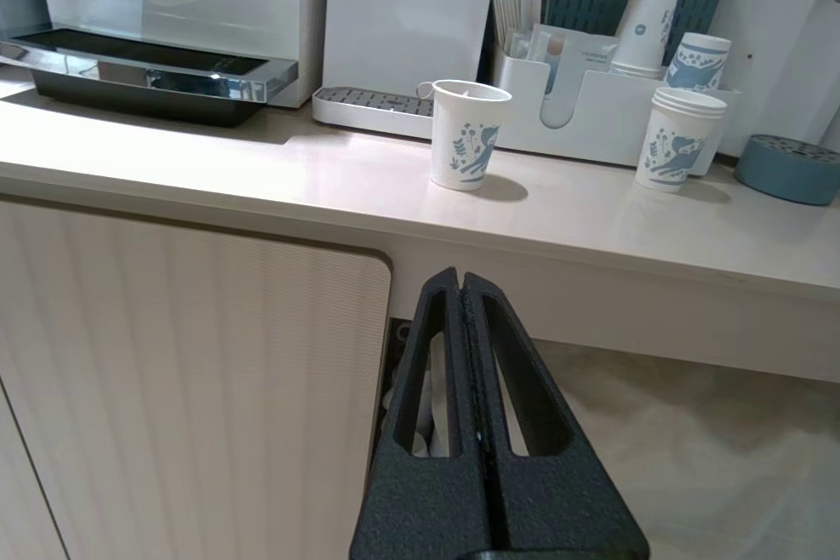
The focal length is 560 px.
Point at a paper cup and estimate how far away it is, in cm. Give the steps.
Position in the image: (697, 65)
Endpoints: (691, 88), (703, 35)
Size in the image = √((703 − 691)² + (88 − 35)²) = 54 px
Actual size ≈ 5.8 cm
Depth = focal length × actual size ÷ size in the image = 560 × 5.8 ÷ 54 = 60.1 cm
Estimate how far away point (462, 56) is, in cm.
68.0
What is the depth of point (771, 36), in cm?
67.8
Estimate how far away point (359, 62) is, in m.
0.690
